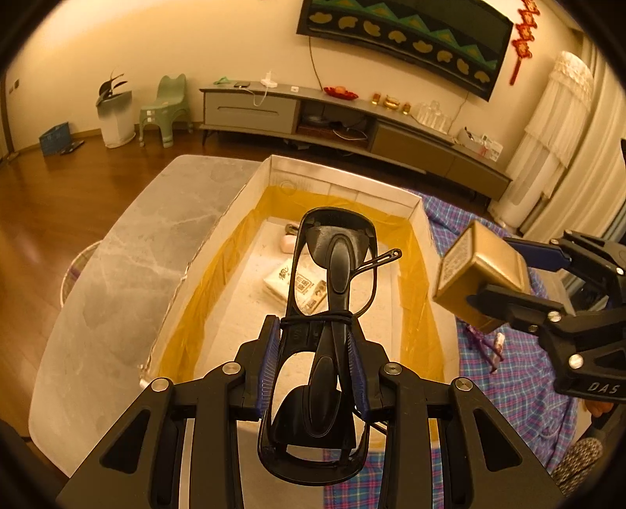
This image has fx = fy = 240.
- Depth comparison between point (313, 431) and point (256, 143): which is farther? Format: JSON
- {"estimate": "point (256, 143)"}
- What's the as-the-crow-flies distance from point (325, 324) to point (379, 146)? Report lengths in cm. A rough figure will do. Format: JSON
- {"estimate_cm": 141}
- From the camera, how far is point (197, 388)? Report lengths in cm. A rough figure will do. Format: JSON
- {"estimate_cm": 7}
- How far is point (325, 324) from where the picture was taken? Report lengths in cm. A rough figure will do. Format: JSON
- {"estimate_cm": 11}
